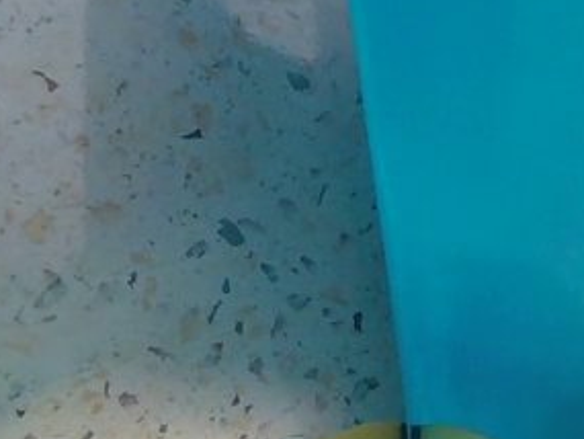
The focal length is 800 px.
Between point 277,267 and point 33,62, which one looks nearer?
point 33,62

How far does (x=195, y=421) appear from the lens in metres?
0.125

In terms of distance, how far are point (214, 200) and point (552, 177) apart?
0.051 meters

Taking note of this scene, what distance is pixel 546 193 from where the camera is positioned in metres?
0.114

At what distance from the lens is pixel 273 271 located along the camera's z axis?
12.9 cm

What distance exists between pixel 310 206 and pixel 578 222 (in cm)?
4.3

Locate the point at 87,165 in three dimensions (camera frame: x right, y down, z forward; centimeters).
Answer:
(-2.7, -0.8, 11.3)

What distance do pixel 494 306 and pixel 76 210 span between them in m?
0.061

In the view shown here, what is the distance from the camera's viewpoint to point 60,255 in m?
0.112

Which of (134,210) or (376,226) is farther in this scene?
(376,226)

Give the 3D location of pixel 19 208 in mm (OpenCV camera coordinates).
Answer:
(-35, -2, 109)

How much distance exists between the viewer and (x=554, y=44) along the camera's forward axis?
109 millimetres

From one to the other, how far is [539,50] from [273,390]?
6.7 cm

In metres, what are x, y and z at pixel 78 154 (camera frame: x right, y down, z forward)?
(-0.028, -0.009, 0.112)

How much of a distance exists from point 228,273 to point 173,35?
3.6 centimetres

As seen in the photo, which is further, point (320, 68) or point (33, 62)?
point (320, 68)

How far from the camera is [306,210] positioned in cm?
13.1

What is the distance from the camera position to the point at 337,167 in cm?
13.4

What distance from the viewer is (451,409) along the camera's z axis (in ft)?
0.395

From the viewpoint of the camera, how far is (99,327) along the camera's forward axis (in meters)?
0.116

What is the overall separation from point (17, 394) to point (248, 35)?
60 mm
